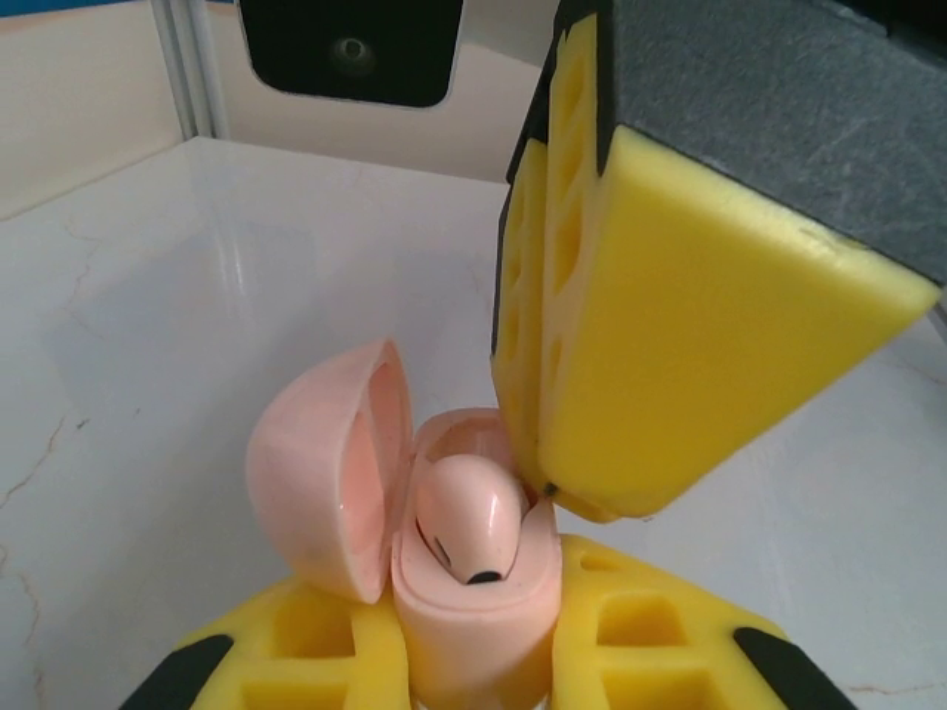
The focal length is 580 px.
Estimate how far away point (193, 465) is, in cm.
27.4
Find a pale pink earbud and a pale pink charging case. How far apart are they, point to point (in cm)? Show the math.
Pale pink earbud: at (471, 503), depth ≈ 6.6 cm
Pale pink charging case: at (333, 457), depth ≈ 6.2 cm
Gap in the image plane ≈ 1.6 cm
Depth gap = 6.6 − 6.2 = 0.4 cm
Total distance = √(gap in the image plane² + depth gap²) = √(1.6² + 0.4²) = 1.6 cm
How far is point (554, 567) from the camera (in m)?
0.066
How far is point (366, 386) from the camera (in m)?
0.076
